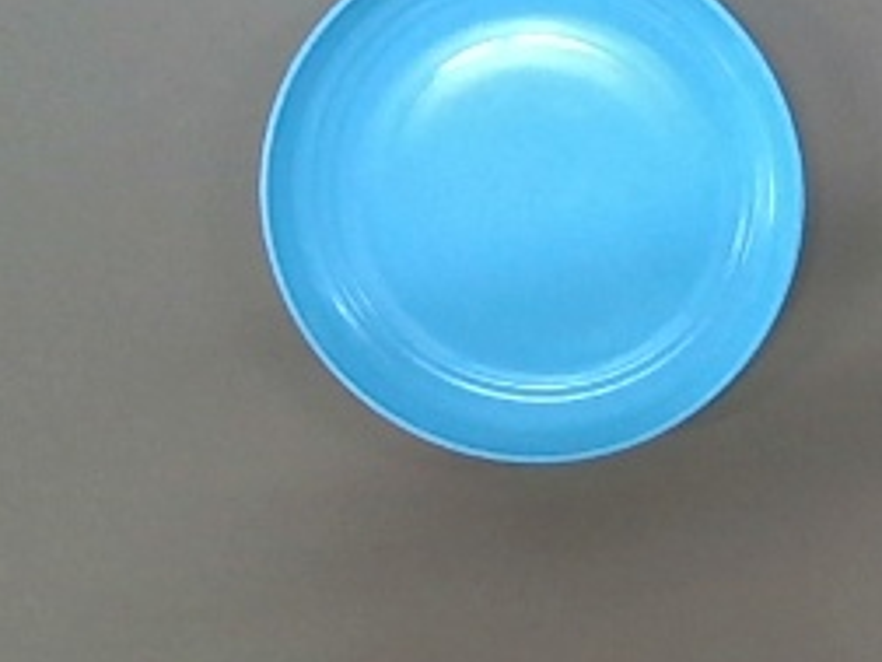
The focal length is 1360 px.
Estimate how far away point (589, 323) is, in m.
0.52
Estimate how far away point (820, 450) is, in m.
0.54
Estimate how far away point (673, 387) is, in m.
0.51
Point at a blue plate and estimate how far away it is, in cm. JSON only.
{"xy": [533, 183], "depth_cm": 51.2}
